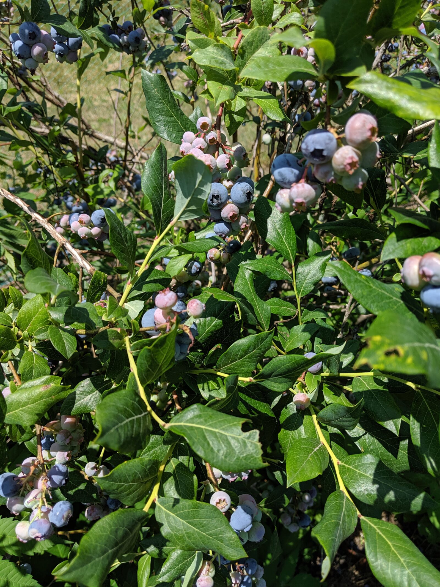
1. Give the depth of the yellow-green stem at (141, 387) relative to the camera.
about 0.246 m
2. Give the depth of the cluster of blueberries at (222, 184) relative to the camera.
about 0.317 m
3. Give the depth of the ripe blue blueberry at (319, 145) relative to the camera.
about 0.210 m
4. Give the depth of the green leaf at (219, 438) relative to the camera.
about 0.225 m
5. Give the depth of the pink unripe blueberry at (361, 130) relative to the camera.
about 0.204 m
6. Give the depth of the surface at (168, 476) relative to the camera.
about 0.298 m
